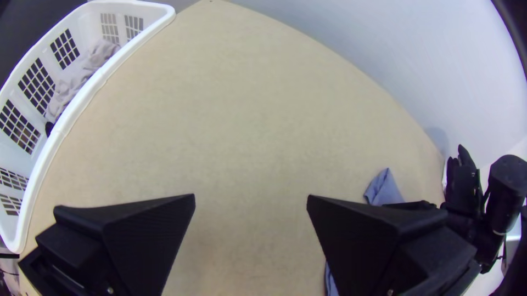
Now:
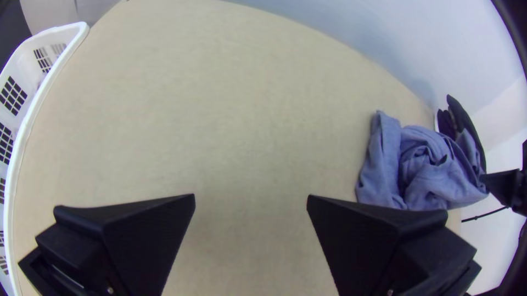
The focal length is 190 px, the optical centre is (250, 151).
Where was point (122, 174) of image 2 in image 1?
[214, 145]
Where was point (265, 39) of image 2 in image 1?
[326, 72]
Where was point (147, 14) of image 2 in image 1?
[233, 21]
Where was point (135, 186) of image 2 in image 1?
[225, 157]
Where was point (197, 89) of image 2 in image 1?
[280, 97]
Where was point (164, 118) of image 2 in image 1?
[254, 111]
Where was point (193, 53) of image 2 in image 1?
[275, 68]
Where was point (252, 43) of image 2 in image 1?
[317, 72]
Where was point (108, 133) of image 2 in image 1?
[203, 109]
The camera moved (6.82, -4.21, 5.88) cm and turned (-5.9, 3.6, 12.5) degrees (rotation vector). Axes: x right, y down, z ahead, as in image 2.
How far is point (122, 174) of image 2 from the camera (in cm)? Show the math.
Match in image 1: (214, 145)
Lens distortion: too large to triangulate
Estimated depth: about 15.6 cm
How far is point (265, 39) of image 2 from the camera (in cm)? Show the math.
Match in image 1: (326, 72)
Lens distortion: too large to triangulate
Estimated depth: about 27.3 cm
